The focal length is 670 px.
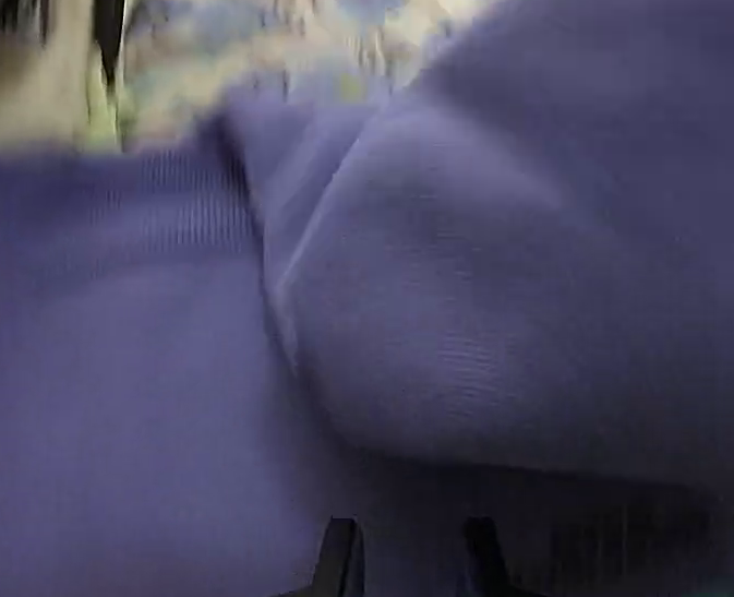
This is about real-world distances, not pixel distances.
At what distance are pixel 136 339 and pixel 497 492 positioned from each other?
0.358 feet

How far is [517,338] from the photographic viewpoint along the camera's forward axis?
105 millimetres

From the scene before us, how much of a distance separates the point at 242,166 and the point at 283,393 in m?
0.077

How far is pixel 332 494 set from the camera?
0.537 ft

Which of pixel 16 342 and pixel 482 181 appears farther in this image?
pixel 16 342

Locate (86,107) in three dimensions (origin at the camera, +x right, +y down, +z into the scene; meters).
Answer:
(-0.111, -0.078, 0.243)

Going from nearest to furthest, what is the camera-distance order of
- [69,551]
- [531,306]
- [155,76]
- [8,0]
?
1. [531,306]
2. [69,551]
3. [8,0]
4. [155,76]

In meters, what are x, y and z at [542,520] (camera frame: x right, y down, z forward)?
(0.046, 0.057, 0.164)

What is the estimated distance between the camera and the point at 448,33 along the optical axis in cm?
34.3

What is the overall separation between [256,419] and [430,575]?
61mm

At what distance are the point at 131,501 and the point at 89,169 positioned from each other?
111mm

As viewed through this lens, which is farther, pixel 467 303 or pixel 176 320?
pixel 176 320

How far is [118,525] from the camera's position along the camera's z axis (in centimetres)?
15.7

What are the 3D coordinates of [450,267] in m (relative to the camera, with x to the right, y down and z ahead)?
(0.014, -0.005, 0.113)

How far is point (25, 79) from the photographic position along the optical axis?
0.671ft

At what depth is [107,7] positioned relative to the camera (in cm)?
28.6

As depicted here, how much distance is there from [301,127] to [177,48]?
143 mm

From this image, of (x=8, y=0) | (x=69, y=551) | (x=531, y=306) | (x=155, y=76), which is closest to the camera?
(x=531, y=306)

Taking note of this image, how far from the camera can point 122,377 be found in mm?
179

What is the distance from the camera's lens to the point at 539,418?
10.6 centimetres

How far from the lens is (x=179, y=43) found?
308 mm
